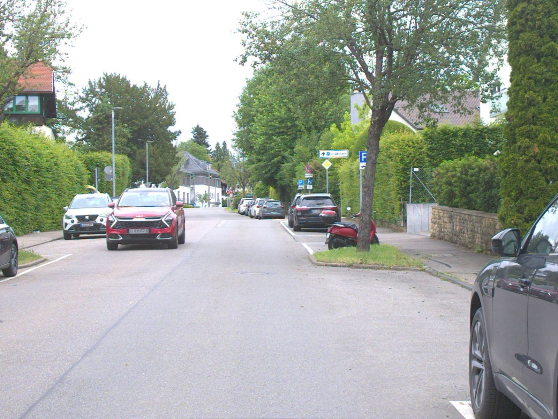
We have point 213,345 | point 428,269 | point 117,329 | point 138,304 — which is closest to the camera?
point 213,345

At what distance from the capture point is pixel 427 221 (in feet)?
137

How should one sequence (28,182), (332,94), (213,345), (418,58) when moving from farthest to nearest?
(28,182)
(332,94)
(418,58)
(213,345)

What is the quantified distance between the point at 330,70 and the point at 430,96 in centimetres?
289

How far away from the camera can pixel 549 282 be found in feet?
20.0

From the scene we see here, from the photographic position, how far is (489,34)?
28.3 metres

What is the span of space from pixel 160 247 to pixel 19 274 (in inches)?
378

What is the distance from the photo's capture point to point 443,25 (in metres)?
24.7

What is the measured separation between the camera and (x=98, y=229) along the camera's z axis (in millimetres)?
39772

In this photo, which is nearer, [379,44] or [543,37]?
[543,37]

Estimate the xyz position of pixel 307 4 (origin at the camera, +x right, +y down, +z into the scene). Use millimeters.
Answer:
(666, -4785, 28157)

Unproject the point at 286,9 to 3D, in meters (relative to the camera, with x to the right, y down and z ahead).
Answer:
(0.16, -4.62, 27.80)

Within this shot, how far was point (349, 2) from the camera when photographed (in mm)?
24769

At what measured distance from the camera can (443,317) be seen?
15375 mm

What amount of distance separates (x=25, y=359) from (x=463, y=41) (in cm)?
1688

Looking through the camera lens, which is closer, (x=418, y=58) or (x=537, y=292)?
(x=537, y=292)

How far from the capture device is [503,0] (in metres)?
25.1

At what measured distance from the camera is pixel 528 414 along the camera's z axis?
7.07 metres

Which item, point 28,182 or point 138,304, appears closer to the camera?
point 138,304

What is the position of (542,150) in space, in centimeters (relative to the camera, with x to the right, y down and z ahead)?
(497, -111, 2266)

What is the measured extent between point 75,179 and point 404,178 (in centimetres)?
1613

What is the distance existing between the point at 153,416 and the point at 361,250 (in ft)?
69.9

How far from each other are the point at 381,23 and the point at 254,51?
317cm
